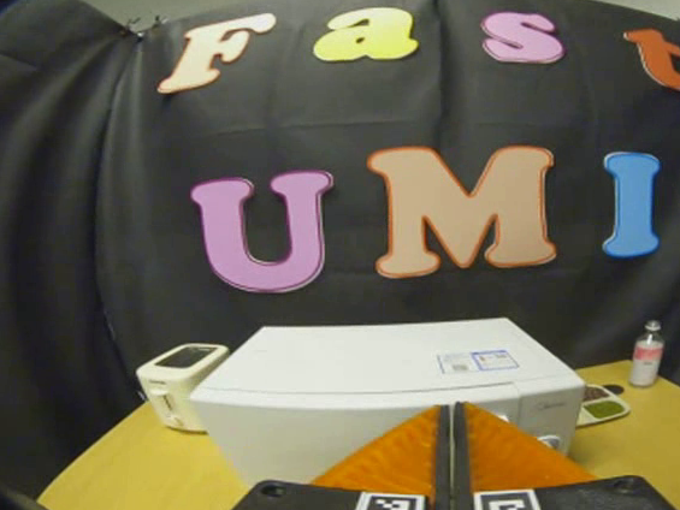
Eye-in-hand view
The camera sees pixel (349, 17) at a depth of 65 cm.
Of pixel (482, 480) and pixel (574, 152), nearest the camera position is pixel (482, 480).
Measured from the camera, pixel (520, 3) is 59 cm away.
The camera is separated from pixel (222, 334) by 77 cm.
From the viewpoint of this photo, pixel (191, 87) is 71 cm away.
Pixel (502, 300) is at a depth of 69 cm.
